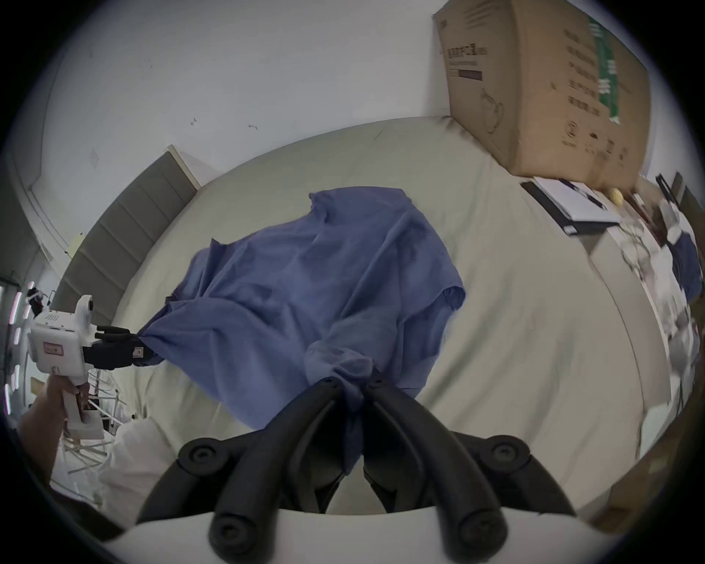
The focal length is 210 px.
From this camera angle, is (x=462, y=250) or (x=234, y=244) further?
(x=234, y=244)

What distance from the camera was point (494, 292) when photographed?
0.211 meters

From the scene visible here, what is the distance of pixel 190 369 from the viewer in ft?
0.760

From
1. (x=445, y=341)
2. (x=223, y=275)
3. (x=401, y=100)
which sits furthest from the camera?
(x=401, y=100)

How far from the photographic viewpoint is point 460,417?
0.501ft

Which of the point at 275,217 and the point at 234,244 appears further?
the point at 275,217

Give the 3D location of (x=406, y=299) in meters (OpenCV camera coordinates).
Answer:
(0.057, 0.017, 0.212)

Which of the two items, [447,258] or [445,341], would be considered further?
[447,258]

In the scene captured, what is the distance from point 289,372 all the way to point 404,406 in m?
0.154

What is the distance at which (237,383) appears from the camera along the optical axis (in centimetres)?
20.4

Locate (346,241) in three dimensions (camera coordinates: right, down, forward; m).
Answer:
(-0.008, -0.054, 0.273)

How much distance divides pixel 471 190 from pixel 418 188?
0.102 meters

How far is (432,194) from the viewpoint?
337mm

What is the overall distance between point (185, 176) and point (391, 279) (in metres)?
1.474

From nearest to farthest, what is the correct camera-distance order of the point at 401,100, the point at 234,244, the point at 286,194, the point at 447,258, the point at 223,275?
1. the point at 447,258
2. the point at 223,275
3. the point at 234,244
4. the point at 286,194
5. the point at 401,100

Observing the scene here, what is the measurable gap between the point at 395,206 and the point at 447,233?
0.280ft

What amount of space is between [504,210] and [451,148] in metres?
0.287

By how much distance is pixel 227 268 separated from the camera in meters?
0.322

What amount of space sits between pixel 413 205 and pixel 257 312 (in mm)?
295

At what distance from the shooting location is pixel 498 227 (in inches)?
10.24

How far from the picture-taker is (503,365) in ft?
0.541

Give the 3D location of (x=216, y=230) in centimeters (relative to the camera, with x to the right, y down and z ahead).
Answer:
(-38.1, -14.6, 49.6)

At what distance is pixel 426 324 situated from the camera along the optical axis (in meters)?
0.202
